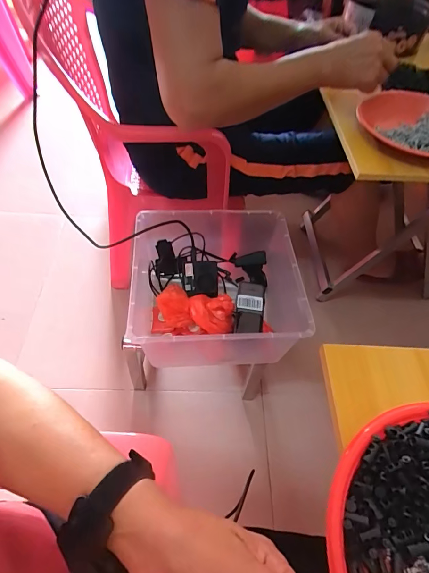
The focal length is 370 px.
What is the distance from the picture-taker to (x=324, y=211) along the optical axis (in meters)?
1.227

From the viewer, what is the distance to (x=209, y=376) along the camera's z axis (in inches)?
35.18

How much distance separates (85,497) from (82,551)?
4.1 centimetres

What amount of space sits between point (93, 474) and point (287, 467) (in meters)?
0.688

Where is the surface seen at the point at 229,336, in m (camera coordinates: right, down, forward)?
(0.023, 0.078, 0.573)

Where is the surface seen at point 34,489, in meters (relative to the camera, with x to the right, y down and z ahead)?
(-0.136, 0.153, 0.275)

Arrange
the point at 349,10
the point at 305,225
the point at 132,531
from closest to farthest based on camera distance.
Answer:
the point at 132,531, the point at 349,10, the point at 305,225

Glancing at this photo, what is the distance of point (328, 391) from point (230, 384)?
515 millimetres

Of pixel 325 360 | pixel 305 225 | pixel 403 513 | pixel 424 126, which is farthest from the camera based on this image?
pixel 305 225

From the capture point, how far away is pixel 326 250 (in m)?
1.243

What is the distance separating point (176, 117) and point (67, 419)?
463 mm

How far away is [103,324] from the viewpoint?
0.966 m

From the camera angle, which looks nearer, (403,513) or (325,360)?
(403,513)

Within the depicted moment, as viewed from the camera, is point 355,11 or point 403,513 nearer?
point 403,513

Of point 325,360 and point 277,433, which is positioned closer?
point 325,360

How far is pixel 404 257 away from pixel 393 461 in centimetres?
99.8

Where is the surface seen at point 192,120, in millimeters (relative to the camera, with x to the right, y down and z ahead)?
(-34, -258, 568)

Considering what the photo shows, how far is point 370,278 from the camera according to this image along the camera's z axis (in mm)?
1158

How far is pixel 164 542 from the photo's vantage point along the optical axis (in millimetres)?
222

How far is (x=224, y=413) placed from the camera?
88.2 cm

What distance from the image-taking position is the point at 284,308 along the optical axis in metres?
0.777

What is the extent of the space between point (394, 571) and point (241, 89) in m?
0.561

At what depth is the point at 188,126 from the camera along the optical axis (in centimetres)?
59.5
